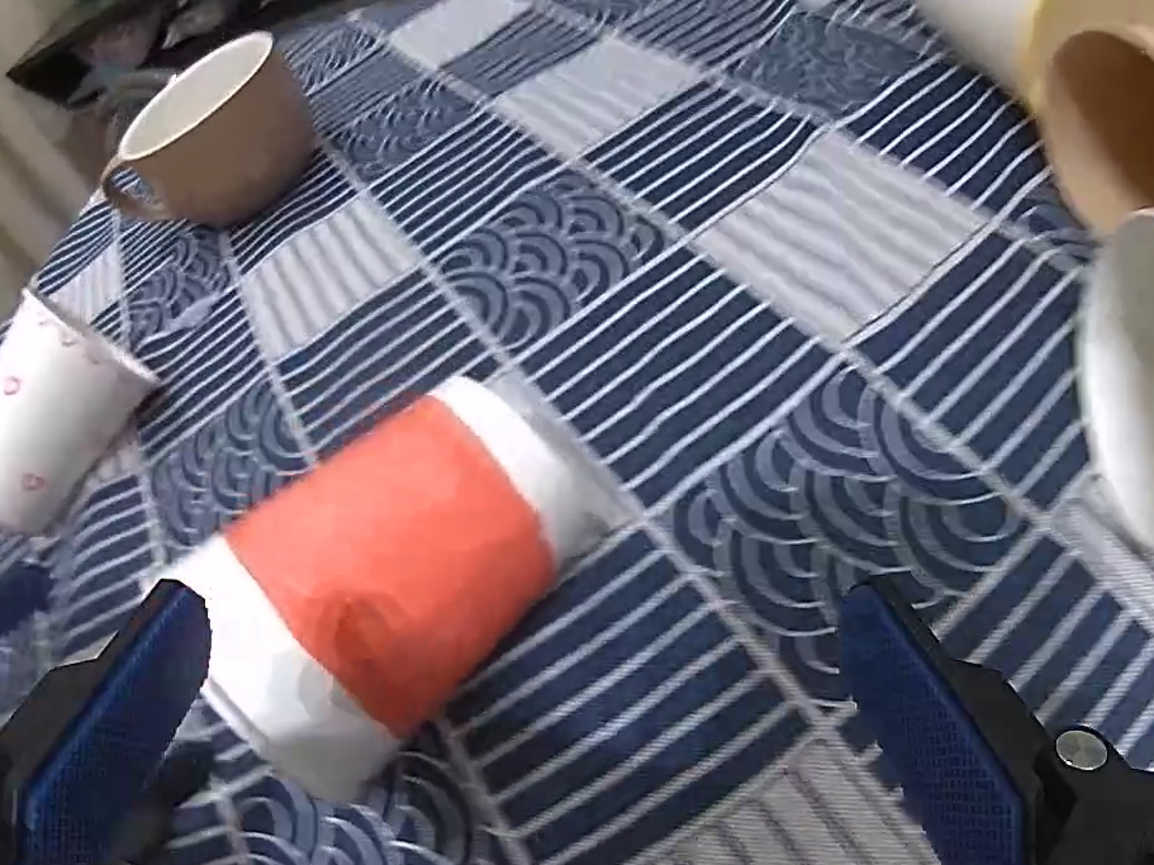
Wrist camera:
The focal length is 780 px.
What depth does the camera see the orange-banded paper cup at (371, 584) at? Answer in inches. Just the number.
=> 6.1
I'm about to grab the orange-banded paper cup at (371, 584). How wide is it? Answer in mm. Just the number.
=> 58
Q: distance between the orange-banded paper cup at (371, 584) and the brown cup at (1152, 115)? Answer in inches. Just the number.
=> 10.6
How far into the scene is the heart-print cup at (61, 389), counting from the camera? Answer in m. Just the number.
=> 0.276
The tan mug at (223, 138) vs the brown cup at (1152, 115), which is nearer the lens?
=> brown cup
